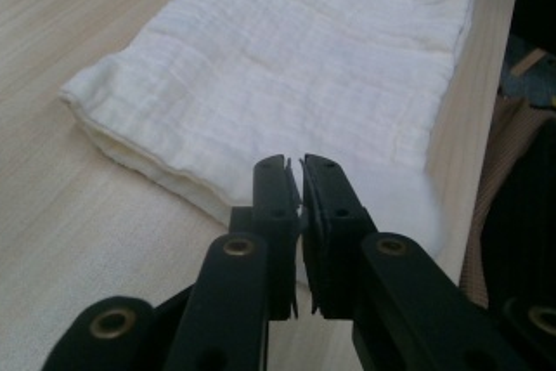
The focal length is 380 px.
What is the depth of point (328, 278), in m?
0.077
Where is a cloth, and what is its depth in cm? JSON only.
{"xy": [517, 123], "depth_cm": 30.2}
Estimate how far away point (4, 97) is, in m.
0.148
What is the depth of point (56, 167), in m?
0.139
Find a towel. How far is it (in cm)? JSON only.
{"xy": [291, 61], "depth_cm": 19.3}
